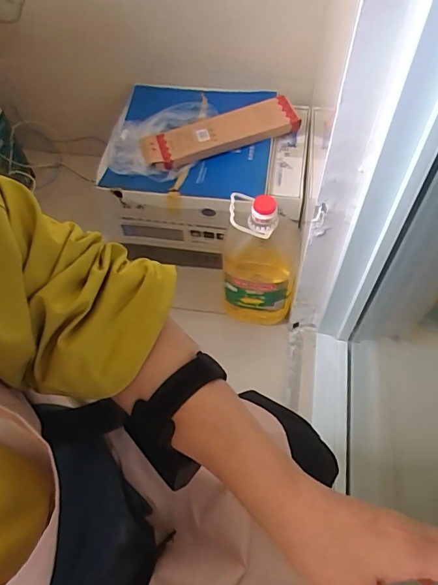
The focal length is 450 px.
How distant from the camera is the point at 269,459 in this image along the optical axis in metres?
0.290

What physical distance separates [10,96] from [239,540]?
1292 mm

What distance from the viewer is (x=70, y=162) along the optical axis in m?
1.315

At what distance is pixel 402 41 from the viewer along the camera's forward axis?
0.478 m

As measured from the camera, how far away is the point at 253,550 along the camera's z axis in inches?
16.76

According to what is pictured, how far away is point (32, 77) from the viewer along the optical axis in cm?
123.3

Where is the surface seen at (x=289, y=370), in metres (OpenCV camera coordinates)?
(0.156, 0.173, 1.001)

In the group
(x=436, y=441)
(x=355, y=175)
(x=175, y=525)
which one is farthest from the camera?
(x=436, y=441)

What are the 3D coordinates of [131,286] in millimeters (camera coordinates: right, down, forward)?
(-62, -4, 321)

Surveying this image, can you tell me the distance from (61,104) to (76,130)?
0.256ft

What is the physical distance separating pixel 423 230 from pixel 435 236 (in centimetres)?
2.6

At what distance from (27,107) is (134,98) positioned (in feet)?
1.297

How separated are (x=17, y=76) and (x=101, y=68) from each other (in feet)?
0.778

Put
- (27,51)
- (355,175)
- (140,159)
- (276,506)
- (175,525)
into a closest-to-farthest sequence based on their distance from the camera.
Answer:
(276,506), (175,525), (355,175), (140,159), (27,51)

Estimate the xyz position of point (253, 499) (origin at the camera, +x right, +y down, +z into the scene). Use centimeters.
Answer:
(2.2, 13.0, 28.4)

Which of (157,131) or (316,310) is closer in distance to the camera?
(316,310)

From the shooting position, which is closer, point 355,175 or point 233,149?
point 355,175

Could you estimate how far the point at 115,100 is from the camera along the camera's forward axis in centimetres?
124.9

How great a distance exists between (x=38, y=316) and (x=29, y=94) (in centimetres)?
119.5

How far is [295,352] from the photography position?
99.2cm

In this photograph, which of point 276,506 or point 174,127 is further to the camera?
point 174,127

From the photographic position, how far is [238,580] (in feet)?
1.360

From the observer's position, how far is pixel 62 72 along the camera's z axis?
4.037ft
